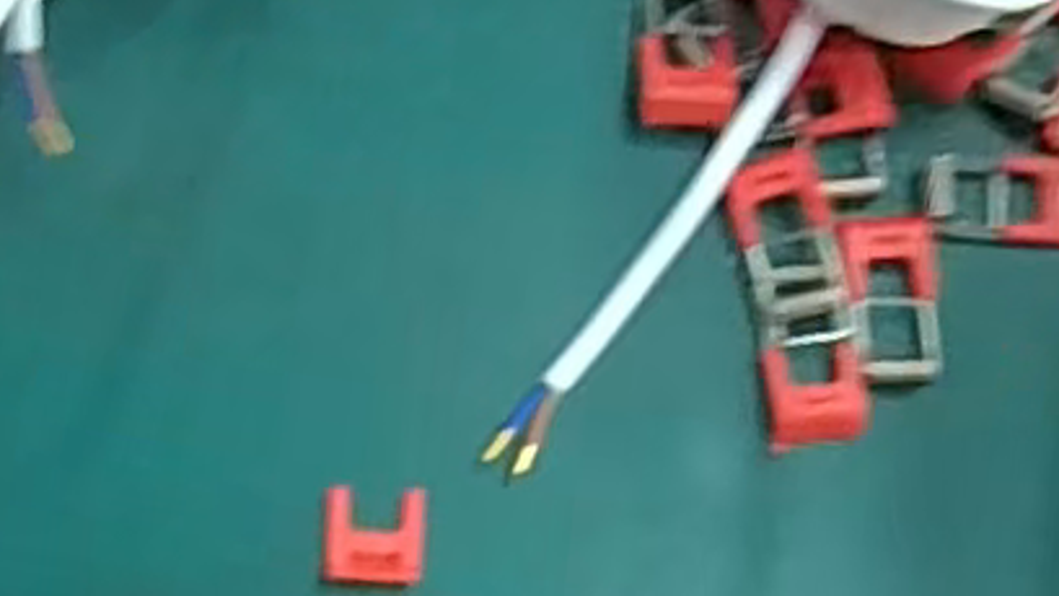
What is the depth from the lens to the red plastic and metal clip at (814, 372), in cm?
34.1
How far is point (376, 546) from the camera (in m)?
0.329
